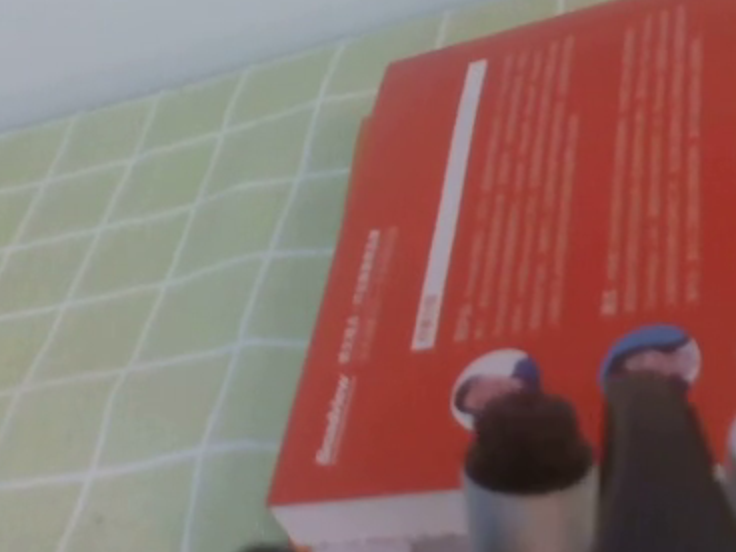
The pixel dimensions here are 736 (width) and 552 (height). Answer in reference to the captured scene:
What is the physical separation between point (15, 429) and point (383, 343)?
16.5cm

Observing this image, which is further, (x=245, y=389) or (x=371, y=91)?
(x=371, y=91)

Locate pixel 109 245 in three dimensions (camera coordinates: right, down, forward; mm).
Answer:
(-98, -12, 463)

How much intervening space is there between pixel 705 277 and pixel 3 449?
0.810 ft

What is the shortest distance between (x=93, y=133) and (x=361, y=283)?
0.798 feet

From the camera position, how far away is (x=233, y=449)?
0.355 m

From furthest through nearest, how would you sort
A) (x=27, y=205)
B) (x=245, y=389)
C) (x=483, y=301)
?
1. (x=27, y=205)
2. (x=245, y=389)
3. (x=483, y=301)

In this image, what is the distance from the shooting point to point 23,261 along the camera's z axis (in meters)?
0.484

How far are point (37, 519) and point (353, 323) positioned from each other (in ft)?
0.423

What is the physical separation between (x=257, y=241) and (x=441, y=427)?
159mm

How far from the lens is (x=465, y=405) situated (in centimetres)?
27.8

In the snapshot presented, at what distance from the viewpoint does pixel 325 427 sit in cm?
29.6

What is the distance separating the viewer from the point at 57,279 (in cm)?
46.3

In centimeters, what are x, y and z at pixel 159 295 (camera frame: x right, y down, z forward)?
(-7.3, 0.7, 42.4)

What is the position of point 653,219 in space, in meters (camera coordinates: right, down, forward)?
(0.069, -0.014, 0.289)

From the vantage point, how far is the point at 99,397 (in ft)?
1.321

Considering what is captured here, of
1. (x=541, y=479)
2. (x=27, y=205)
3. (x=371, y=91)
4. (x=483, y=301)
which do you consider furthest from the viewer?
(x=27, y=205)

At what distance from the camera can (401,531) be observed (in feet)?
0.915

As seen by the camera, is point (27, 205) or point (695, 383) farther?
point (27, 205)

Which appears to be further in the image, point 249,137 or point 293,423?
point 249,137

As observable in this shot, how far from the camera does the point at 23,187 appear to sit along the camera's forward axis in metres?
0.527

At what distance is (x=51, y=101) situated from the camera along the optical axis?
0.562 metres

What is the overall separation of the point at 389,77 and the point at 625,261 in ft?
0.455
